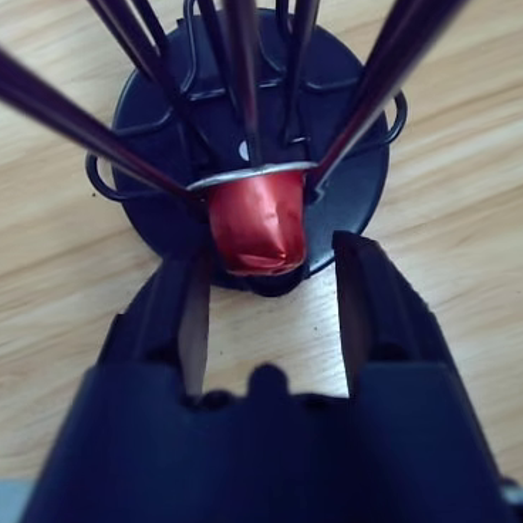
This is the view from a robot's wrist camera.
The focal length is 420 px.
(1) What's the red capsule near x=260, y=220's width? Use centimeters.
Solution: 2.5 cm
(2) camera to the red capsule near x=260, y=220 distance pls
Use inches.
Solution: 4.4 in
